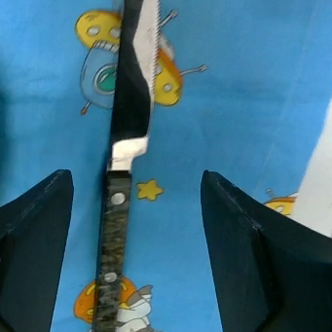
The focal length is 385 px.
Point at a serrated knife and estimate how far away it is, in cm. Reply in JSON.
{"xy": [125, 125], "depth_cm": 15.5}
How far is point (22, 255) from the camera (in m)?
0.087
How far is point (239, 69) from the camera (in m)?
0.167
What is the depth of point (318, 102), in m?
0.183
